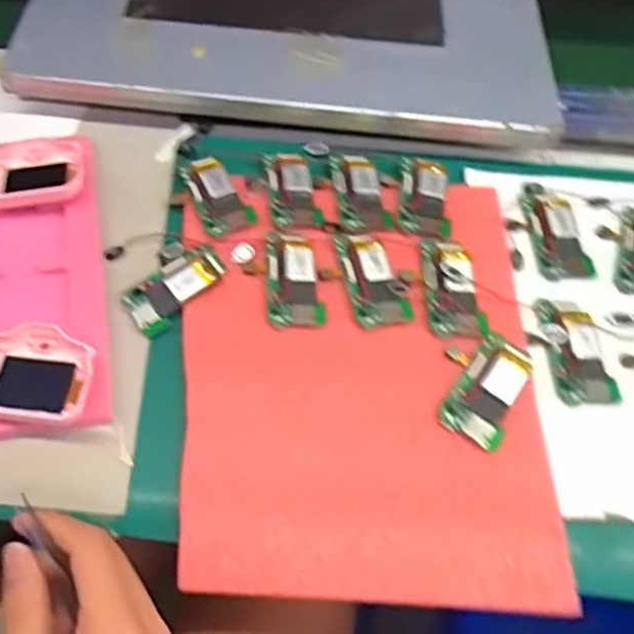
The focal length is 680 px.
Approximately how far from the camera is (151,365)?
432 millimetres

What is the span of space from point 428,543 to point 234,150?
0.303 metres

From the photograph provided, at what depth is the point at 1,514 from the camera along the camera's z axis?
379 mm

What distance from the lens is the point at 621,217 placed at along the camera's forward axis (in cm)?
53.7

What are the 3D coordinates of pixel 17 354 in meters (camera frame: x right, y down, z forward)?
(-0.189, 0.023, 0.407)

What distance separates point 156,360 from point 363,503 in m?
0.151

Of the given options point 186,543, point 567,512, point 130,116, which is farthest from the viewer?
point 130,116

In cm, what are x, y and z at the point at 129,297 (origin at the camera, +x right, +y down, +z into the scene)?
(-12.8, -1.4, 44.5)

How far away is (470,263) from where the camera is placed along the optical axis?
478 mm

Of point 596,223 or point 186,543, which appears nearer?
point 186,543

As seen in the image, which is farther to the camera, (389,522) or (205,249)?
(205,249)

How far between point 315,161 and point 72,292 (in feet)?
0.681

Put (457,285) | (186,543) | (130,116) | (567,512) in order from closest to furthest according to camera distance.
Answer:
1. (186,543)
2. (567,512)
3. (457,285)
4. (130,116)

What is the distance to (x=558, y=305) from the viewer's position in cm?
49.2

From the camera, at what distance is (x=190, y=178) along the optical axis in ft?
1.604

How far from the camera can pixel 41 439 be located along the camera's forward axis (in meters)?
0.400

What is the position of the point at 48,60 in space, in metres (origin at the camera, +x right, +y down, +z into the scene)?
(-0.210, -0.202, 0.492)

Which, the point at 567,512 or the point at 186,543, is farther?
the point at 567,512

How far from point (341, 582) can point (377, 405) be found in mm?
104

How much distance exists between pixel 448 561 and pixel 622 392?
0.162 meters

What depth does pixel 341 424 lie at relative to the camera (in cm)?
42.9

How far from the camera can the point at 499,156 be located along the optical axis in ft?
1.805

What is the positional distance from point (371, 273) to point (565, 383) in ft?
0.448
